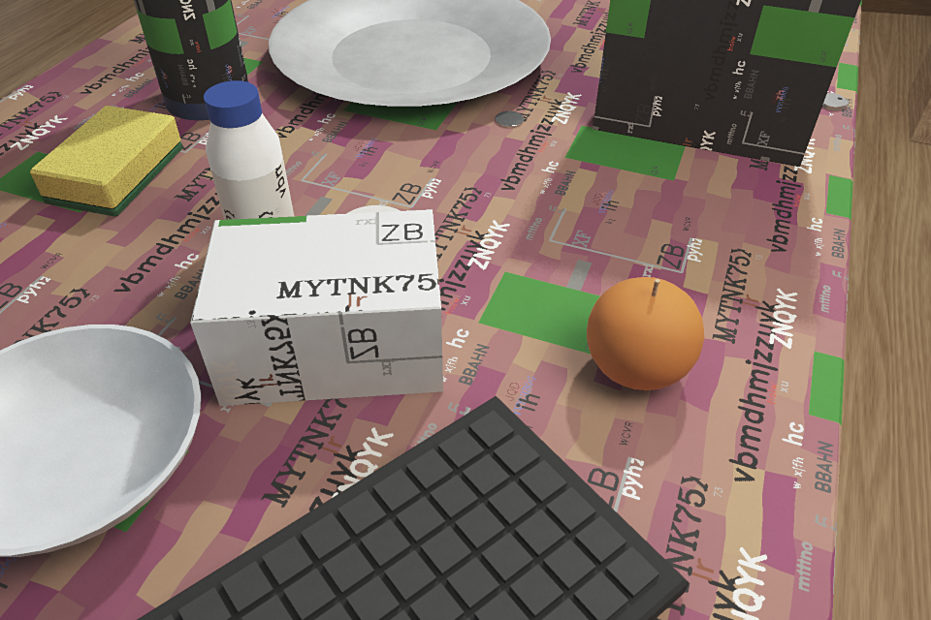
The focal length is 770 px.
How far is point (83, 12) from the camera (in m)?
2.938
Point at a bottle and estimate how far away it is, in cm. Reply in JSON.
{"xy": [244, 154], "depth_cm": 44.1}
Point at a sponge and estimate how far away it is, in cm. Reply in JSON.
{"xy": [108, 161], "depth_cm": 52.6}
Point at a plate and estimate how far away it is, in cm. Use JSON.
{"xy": [408, 48], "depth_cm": 69.9}
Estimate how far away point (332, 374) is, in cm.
40.1
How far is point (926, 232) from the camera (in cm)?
200.4
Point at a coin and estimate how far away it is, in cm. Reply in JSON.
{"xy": [509, 119], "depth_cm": 61.7}
